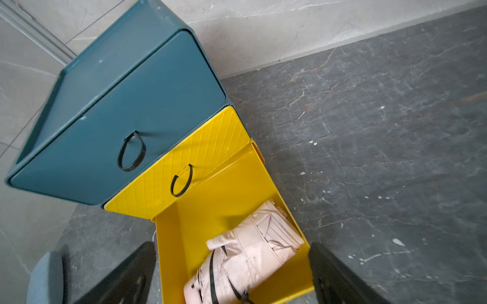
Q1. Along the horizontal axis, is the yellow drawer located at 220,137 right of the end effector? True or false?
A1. false

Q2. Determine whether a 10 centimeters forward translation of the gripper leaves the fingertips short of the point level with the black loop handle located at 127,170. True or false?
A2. false

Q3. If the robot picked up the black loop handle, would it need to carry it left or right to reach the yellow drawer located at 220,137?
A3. right

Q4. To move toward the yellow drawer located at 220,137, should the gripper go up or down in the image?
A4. up

